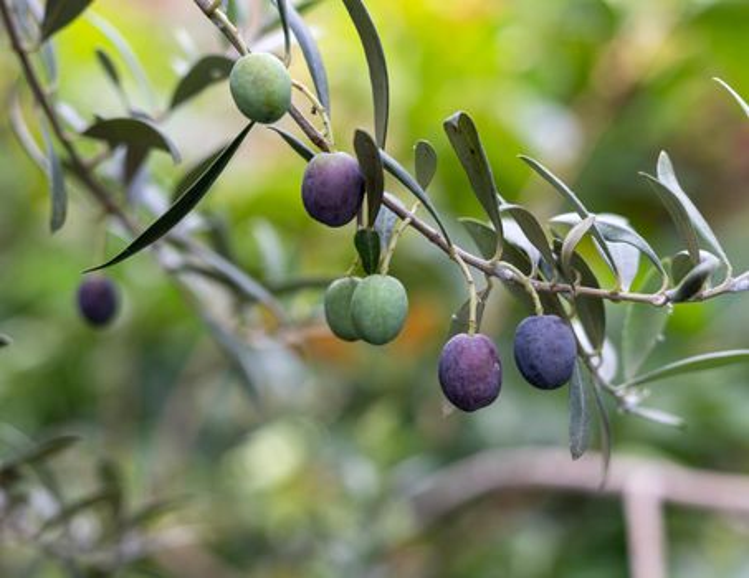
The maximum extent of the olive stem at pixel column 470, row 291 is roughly one inch.
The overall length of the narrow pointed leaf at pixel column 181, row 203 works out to two inches.
